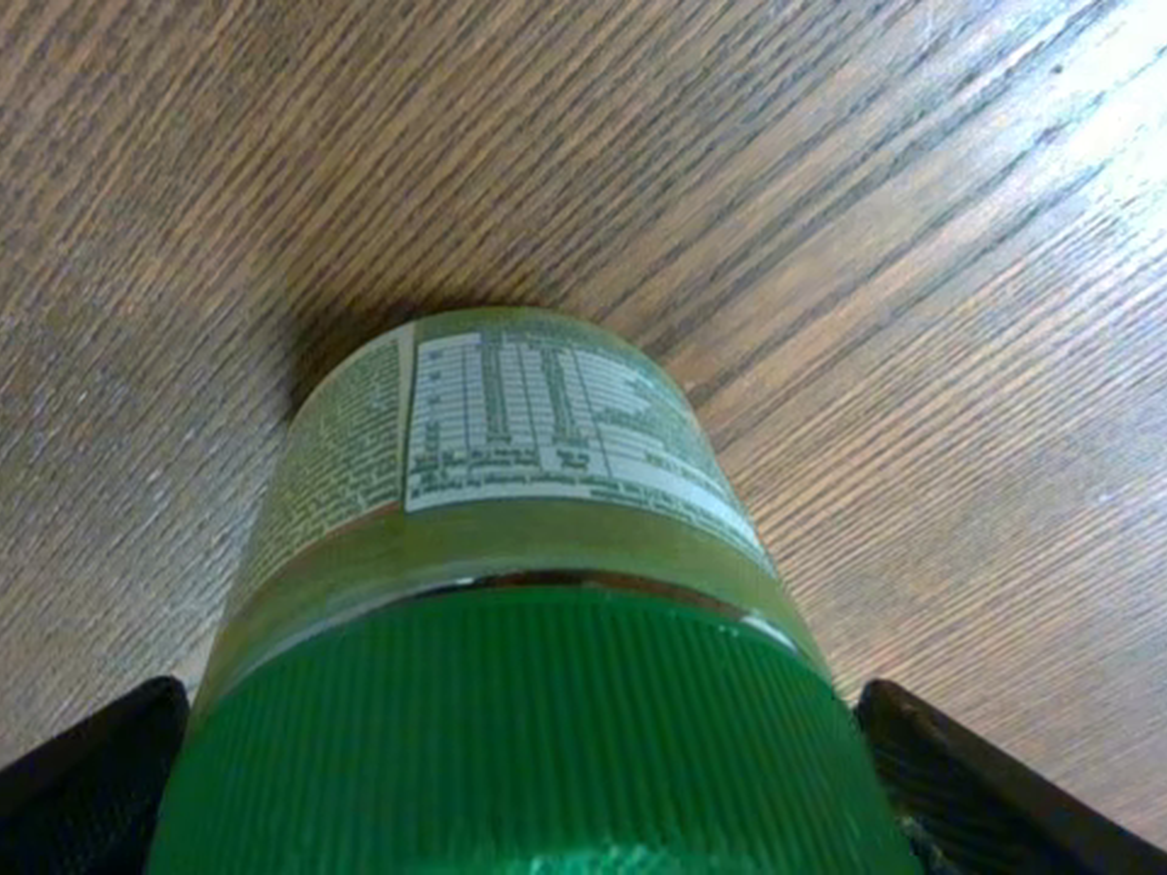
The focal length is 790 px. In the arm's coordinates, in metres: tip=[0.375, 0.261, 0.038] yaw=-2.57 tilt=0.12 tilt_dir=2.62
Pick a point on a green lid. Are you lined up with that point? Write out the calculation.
Green lid: pixel (521, 732)
Where the gripper would land: (498, 504)
Error right in the picture ≈ -0.001 m
Error up in the picture ≈ 0.034 m (as if seen from straight overhead; perspective puts the point's pixel below the landing spot)
Picture right, in the arm's axes = (cos(yaw), sin(yaw)) = (cos(-2.57), sin(-2.57)) = (-0.841, -0.541)
Picture up, in the arm's axes = (-sin(yaw), cos(yaw)) = (0.541, -0.841)
Move = error right × picture right + error up × picture up = -0.001 × (-0.841, -0.541) + 0.034 × (0.541, -0.841) = (0.019, -0.028) m
New position = tip + move = (0.375, 0.261) + (0.019, -0.028) = (0.394, 0.233) m
Distance to move = √(0.019² + (-0.028)²) = 0.034 m
Lined up (within 0.02 m)? 0.034 ≥ 0.02, so no
